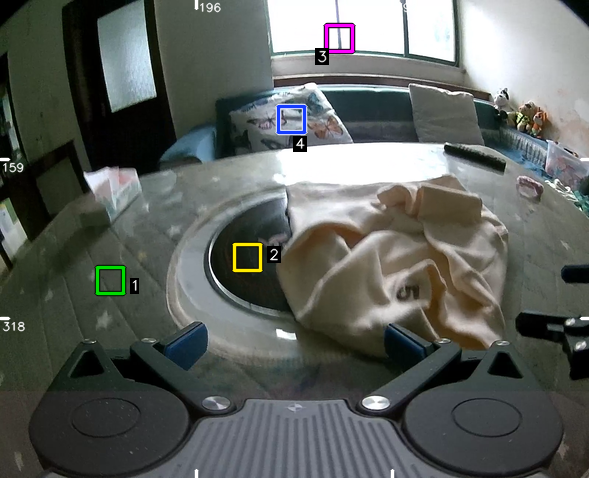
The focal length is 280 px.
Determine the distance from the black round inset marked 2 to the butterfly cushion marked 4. 137.8 centimetres
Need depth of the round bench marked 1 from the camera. 28.0 centimetres
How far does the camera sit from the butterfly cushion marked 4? 142.7 centimetres
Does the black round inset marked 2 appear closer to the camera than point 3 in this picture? yes
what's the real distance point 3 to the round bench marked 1 275.8 centimetres
